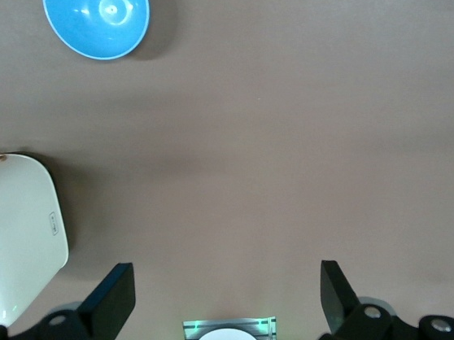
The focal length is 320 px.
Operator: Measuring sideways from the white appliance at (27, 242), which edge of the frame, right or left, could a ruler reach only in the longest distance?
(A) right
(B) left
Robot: A
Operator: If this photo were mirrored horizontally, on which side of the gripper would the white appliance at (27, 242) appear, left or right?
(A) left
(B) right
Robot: B
